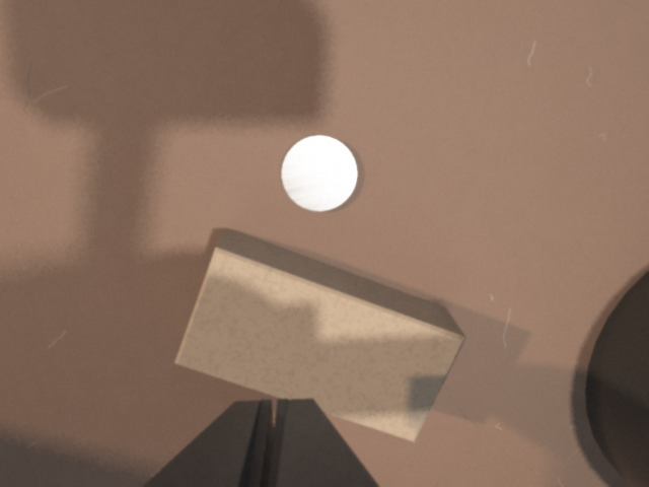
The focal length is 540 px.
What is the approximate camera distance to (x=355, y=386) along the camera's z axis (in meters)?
0.139

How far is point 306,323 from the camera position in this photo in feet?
0.439

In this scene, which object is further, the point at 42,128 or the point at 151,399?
the point at 151,399

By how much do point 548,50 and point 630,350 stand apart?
0.273ft

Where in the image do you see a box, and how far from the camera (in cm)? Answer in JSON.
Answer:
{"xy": [319, 336], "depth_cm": 13.5}

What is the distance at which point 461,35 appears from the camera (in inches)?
5.41

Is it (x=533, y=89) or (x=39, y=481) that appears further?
(x=39, y=481)

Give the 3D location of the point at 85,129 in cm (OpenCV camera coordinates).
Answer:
(-6.2, -3.0, 14.0)

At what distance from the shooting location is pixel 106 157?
142 millimetres

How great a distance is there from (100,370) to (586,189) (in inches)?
5.83

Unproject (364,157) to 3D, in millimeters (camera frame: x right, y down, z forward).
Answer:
(11, -23, 145)

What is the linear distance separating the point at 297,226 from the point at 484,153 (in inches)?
2.14

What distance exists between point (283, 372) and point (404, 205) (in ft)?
0.181

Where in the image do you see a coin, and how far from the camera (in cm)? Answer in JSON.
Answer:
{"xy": [318, 172], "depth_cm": 14.3}

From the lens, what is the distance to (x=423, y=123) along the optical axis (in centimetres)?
14.3

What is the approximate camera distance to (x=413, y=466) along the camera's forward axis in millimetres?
170

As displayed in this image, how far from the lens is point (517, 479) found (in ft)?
0.568

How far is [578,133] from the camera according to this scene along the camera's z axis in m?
0.145
